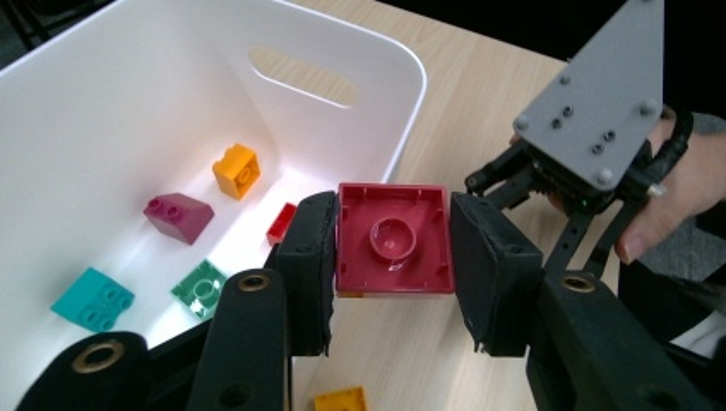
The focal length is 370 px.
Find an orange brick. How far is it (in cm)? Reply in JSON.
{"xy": [235, 170], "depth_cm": 28.9}
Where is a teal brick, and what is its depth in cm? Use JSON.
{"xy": [93, 298], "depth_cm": 23.0}
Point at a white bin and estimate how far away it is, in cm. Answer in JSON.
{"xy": [403, 65], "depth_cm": 20.9}
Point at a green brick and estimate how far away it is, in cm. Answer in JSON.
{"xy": [201, 288], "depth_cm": 25.0}
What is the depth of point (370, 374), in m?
0.252
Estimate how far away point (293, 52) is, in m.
0.241
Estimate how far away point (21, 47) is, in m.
1.349
